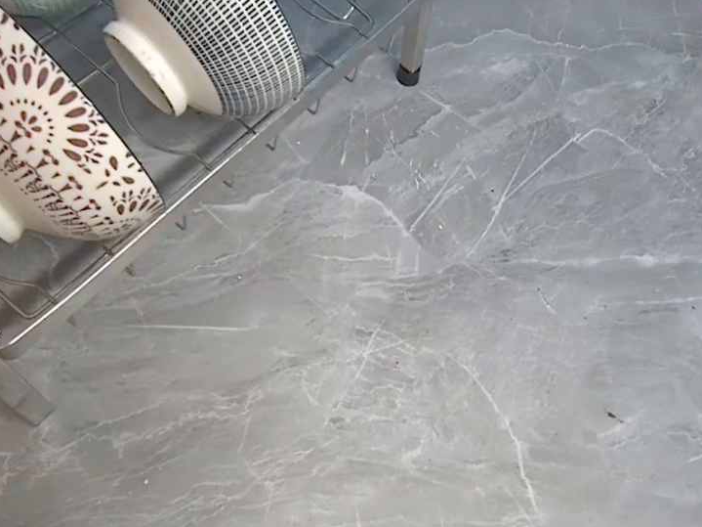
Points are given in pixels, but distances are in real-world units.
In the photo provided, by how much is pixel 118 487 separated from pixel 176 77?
18.5 cm

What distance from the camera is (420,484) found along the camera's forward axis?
1.101 ft

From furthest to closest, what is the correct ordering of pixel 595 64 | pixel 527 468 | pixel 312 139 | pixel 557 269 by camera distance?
pixel 595 64, pixel 312 139, pixel 557 269, pixel 527 468

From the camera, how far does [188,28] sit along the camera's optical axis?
1.009 ft

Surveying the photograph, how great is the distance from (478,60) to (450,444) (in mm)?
280

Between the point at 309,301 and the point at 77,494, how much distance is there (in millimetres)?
148

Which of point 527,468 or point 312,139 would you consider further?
point 312,139

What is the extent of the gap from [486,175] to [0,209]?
0.932 feet

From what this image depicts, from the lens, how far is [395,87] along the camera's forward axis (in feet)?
1.55

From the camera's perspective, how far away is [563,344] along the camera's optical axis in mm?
384

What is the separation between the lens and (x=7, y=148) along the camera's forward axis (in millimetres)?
271

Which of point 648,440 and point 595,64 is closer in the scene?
point 648,440

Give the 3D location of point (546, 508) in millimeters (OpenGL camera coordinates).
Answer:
(105, -123, -335)

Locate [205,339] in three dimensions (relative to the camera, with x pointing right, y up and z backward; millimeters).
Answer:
(-77, -40, -365)

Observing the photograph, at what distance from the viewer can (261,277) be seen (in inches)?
15.25

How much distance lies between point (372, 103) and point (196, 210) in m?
0.14

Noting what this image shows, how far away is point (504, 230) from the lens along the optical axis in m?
0.42

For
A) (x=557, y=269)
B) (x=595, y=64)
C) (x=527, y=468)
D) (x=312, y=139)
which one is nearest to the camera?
(x=527, y=468)

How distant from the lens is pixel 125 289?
0.38 m

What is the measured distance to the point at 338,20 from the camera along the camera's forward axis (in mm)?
498

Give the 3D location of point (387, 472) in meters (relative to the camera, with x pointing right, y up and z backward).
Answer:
(0.020, -0.103, -0.337)

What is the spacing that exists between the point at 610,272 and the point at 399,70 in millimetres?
197

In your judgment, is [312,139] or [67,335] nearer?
[67,335]
